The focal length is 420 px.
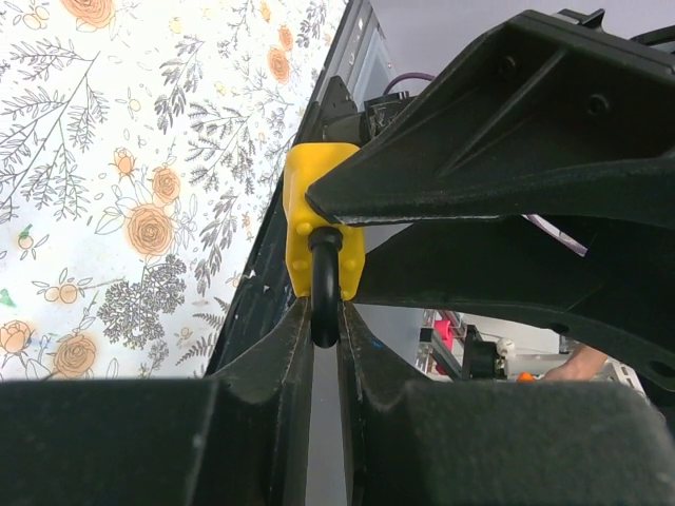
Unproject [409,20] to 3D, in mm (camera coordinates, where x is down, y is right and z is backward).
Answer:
(-393, 134, -682)

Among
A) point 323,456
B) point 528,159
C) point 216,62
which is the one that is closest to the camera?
point 528,159

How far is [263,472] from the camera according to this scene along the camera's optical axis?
2.30 inches

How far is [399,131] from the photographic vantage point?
123mm

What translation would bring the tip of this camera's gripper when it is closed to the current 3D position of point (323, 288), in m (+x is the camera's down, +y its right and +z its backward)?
(-0.009, 0.000, 0.032)

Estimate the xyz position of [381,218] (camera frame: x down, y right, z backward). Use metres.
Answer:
(-0.011, 0.014, -0.114)

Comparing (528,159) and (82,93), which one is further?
(82,93)

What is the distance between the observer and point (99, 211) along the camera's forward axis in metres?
0.293

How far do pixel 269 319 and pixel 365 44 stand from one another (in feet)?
1.579

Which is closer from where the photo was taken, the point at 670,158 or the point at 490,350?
the point at 670,158

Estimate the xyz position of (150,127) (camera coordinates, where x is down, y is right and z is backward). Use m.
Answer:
(-0.104, -0.143, -0.329)

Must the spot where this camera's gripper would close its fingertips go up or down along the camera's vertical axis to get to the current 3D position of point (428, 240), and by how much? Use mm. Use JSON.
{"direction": "up", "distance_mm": 24}

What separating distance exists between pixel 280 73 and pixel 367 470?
48.3 centimetres

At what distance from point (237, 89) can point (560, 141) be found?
1.210 feet

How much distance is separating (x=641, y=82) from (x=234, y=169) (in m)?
0.357

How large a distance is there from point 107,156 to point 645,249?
32.0 cm

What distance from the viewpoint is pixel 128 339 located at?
1.012 feet

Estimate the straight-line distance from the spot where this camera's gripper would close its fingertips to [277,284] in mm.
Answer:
320

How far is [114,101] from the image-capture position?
0.998ft

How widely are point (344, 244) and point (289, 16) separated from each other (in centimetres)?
46.4

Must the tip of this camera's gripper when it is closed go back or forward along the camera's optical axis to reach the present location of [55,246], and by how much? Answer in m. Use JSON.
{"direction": "forward", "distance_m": 0.118}

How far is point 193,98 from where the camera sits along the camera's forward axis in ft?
1.203

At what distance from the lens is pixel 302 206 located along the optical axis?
0.401 ft

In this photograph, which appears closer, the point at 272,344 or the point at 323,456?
the point at 272,344

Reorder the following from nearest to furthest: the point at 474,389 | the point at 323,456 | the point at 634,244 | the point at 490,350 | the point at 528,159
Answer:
the point at 474,389, the point at 528,159, the point at 634,244, the point at 323,456, the point at 490,350

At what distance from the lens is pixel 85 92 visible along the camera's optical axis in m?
0.286

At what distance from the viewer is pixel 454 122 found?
122mm
